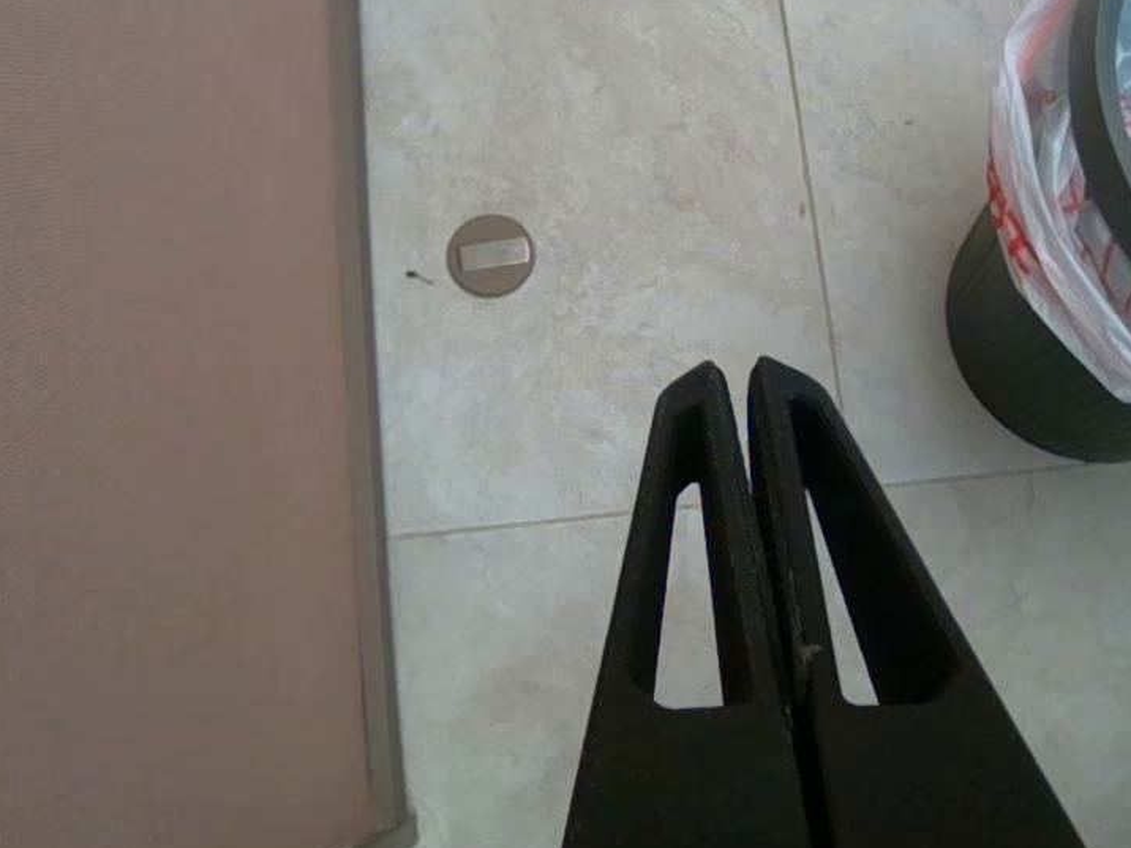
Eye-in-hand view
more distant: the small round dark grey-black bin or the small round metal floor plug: the small round metal floor plug
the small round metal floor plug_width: 5.9 cm
